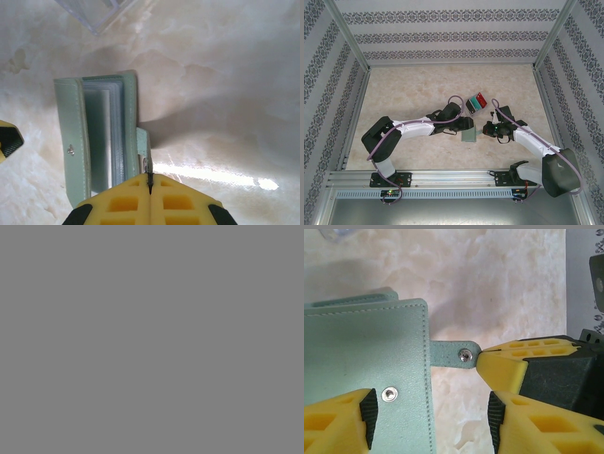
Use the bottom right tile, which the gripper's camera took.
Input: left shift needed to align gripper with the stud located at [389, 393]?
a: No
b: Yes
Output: b
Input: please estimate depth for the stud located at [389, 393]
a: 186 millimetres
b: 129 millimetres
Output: b
